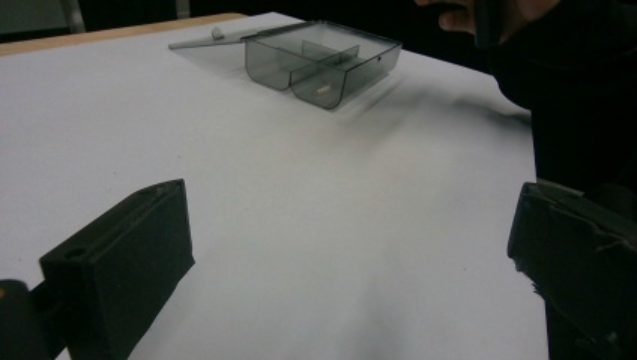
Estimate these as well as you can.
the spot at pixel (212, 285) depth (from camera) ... 16.1 cm
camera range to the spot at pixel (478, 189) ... 26.8 cm
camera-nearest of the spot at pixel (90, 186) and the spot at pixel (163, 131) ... the spot at pixel (90, 186)
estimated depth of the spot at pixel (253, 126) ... 29.1 cm
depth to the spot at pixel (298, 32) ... 42.4 cm
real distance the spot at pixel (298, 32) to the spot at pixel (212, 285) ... 36.0 cm
